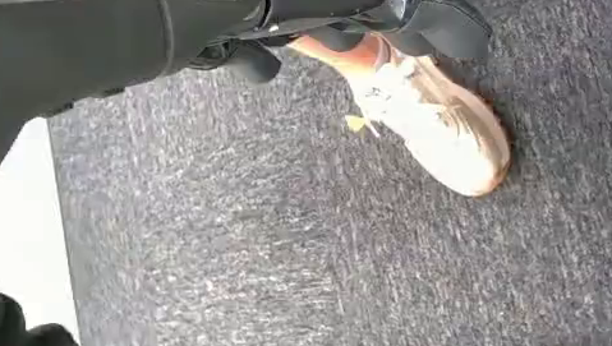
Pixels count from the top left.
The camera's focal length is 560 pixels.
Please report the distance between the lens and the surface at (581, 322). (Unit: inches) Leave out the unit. 19.7
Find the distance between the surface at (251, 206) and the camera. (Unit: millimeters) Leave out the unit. 812
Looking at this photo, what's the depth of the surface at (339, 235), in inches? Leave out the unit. 27.6
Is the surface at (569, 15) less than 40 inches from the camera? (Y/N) Y.
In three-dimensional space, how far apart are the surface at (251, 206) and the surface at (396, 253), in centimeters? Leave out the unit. 25.6
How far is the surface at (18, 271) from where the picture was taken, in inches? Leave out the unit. 44.7
